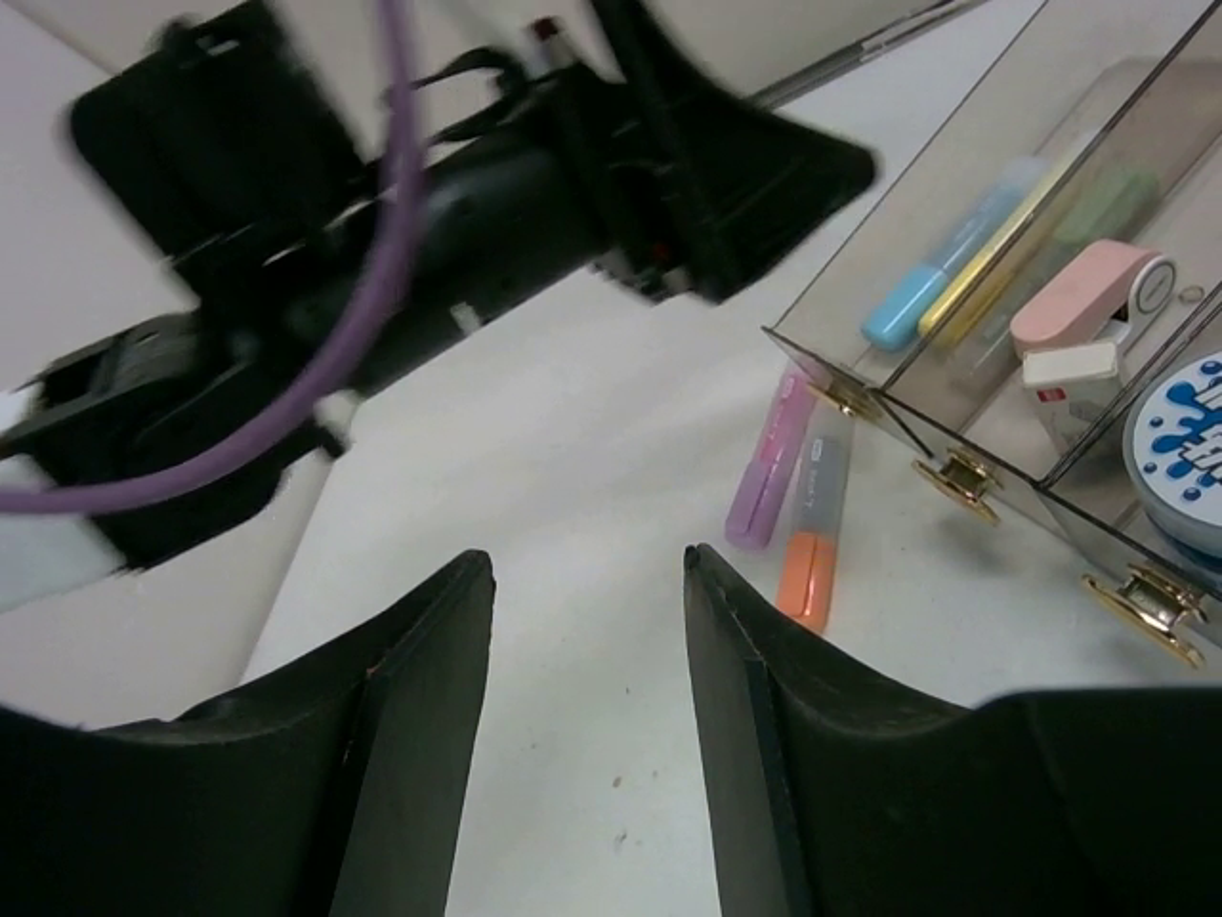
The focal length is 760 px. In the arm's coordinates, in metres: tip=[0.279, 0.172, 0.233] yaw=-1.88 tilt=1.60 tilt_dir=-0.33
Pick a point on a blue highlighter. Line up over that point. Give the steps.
Blue highlighter: pixel (892, 323)
Spot straight below the gripper: (993, 806)
Gap right in the picture ≈ 0.036 m (measured in the arm's xy plane; from this camera angle, the point appears left of the landing spot)
Gap up in the picture ≈ 0.211 m
Picture right, in the arm's axes = (cos(yaw), sin(yaw)) = (cos(-1.88), sin(-1.88)) = (-0.304, -0.953)
Picture up, in the arm's axes = (-sin(yaw), cos(yaw)) = (0.953, -0.304)
Move = gap right × picture right + gap up × picture up = 0.036 × (-0.304, -0.953) + 0.211 × (0.953, -0.304) = (0.190, -0.098) m
Target = tip + move = (0.279, 0.172) + (0.190, -0.098) = (0.469, 0.074) m
Length of the move = √(0.190² + (-0.098)²) = 0.214 m
Lined up before the move (within 0.02 m)? 0.214 ≥ 0.02, so no
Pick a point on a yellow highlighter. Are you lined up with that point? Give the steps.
Yellow highlighter: pixel (974, 291)
Spot straight below the gripper: (993, 806)
Gap right in the picture ≈ 0.075 m (measured in the arm's xy plane; from this camera angle, the point appears left of the landing spot)
Gap up in the picture ≈ 0.176 m
Picture right, in the arm's axes = (cos(yaw), sin(yaw)) = (cos(-1.88), sin(-1.88)) = (-0.304, -0.953)
Picture up, in the arm's axes = (-sin(yaw), cos(yaw)) = (0.953, -0.304)
Move = gap right × picture right + gap up × picture up = 0.075 × (-0.304, -0.953) + 0.176 × (0.953, -0.304) = (0.145, -0.125) m
Target = tip + move = (0.279, 0.172) + (0.145, -0.125) = (0.424, 0.047) m
Length of the move = √(0.145² + (-0.125)²) = 0.191 m
Lined up (within 0.02 m)? 0.191 ≥ 0.02, so no
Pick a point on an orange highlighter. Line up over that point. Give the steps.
Orange highlighter: pixel (804, 597)
Spot straight below the gripper: (993, 806)
Gap right in the picture ≈ -0.044 m
Gap up in the picture ≈ 0.096 m
Picture right, in the arm's axes = (cos(yaw), sin(yaw)) = (cos(-1.88), sin(-1.88)) = (-0.304, -0.953)
Picture up, in the arm's axes = (-sin(yaw), cos(yaw)) = (0.953, -0.304)
Move = gap right × picture right + gap up × picture up = -0.044 × (-0.304, -0.953) + 0.096 × (0.953, -0.304) = (0.105, 0.013) m
Target = tip + move = (0.279, 0.172) + (0.105, 0.013) = (0.384, 0.185) m
Length of the move = √(0.105² + 0.013²) = 0.106 m
Lined up before the move (within 0.02 m)? 0.106 ≥ 0.02, so no
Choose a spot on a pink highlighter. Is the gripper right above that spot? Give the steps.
Pink highlighter: pixel (757, 505)
Spot straight below the gripper: (993, 806)
Gap right in the picture ≈ -0.058 m
Gap up in the picture ≈ 0.153 m
Picture right, in the arm's axes = (cos(yaw), sin(yaw)) = (cos(-1.88), sin(-1.88)) = (-0.304, -0.953)
Picture up, in the arm's axes = (-sin(yaw), cos(yaw)) = (0.953, -0.304)
Move = gap right × picture right + gap up × picture up = -0.058 × (-0.304, -0.953) + 0.153 × (0.953, -0.304) = (0.163, 0.009) m
Target = tip + move = (0.279, 0.172) + (0.163, 0.009) = (0.442, 0.181) m
Length of the move = √(0.163² + 0.009²) = 0.163 m
Lined up (within 0.02 m)? 0.163 ≥ 0.02, so no
